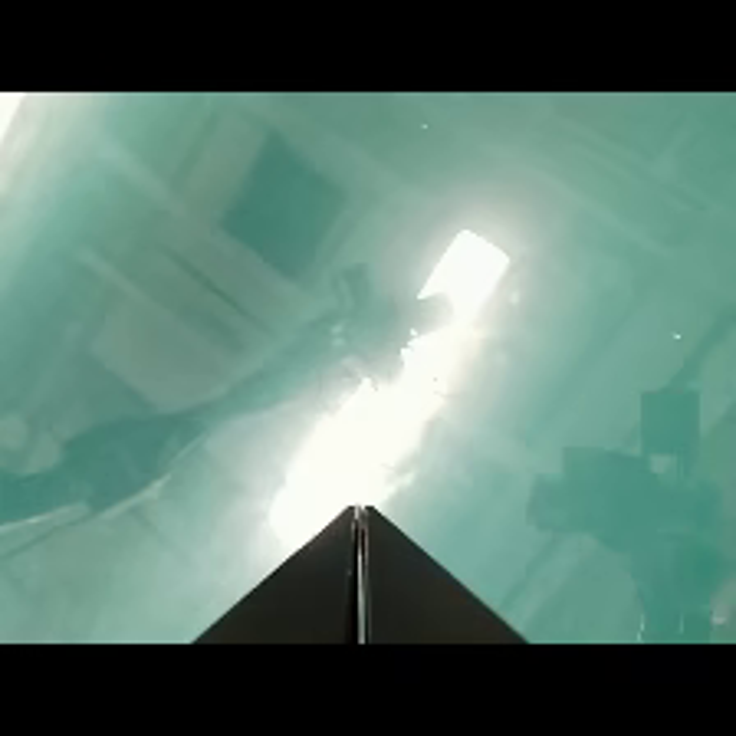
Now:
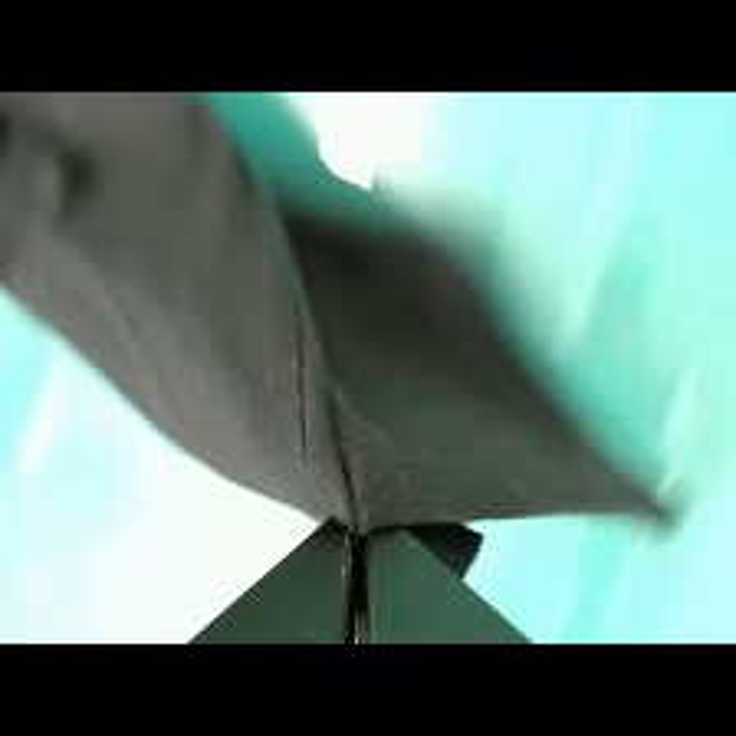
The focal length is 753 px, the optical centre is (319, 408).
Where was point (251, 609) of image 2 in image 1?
on the gripper
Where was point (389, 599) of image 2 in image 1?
on the gripper
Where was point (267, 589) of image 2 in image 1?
on the gripper
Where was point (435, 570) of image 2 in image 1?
on the gripper
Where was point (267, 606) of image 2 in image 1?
on the gripper
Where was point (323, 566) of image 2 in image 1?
on the gripper
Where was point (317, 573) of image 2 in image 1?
on the gripper
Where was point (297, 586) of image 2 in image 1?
on the gripper
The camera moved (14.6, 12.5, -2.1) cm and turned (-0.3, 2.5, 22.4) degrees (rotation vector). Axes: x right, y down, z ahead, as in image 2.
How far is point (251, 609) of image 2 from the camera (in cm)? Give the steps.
Same point in image 1: it moves with the camera, so can't triangulate
Estimated depth ≈ 11.7 cm
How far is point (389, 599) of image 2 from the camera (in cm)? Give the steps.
Same point in image 1: it moves with the camera, so can't triangulate
Estimated depth ≈ 12.1 cm
